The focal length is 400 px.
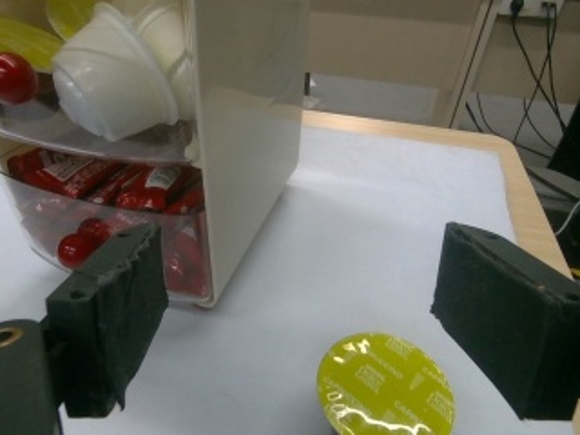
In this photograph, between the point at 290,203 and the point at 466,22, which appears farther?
the point at 466,22

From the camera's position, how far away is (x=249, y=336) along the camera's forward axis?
0.216 meters

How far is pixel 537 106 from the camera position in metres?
1.800

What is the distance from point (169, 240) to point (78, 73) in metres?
0.080

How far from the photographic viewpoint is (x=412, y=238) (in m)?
0.292

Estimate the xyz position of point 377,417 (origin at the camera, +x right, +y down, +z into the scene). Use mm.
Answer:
(33, 75, 149)

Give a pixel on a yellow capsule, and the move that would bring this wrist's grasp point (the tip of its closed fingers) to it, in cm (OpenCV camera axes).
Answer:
(385, 383), offset (3.6, 6.0, 4.6)

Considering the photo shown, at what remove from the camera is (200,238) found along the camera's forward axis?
0.178 m

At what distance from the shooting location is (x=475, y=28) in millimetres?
1393

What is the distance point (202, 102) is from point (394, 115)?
203.5 cm

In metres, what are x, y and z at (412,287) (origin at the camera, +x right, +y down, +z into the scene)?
(0.077, 0.044, 0.255)

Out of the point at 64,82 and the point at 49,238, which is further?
the point at 49,238

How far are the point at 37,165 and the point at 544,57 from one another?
5.319 feet

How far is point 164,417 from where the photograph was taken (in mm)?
178

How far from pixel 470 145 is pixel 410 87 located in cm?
164.0

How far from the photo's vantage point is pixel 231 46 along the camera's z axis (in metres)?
0.152

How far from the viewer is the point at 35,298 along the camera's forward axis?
0.737ft

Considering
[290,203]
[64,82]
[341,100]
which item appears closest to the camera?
[64,82]
